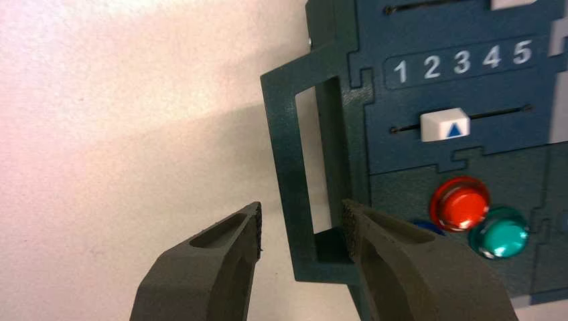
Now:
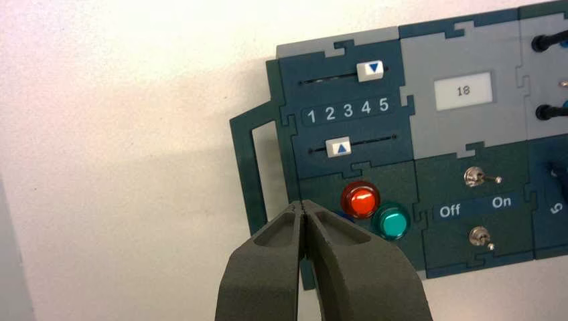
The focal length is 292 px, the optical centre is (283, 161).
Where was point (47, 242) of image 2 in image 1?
out of view
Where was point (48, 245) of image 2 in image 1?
out of view
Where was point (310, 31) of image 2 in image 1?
out of view
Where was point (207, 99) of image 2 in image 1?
[56, 103]
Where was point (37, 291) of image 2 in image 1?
out of view
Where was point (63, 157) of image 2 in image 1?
out of view
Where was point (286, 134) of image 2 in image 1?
moved
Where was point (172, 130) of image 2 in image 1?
[15, 151]
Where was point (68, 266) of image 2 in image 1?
out of view
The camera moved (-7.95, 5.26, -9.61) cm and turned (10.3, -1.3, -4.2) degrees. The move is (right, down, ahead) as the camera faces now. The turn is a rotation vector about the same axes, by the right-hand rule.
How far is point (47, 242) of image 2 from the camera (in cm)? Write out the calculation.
In image 1: out of view, so can't triangulate
Depth by eye ≈ 33.2 cm
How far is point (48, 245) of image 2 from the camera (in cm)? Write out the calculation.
In image 1: out of view, so can't triangulate
Depth by eye ≈ 33.3 cm
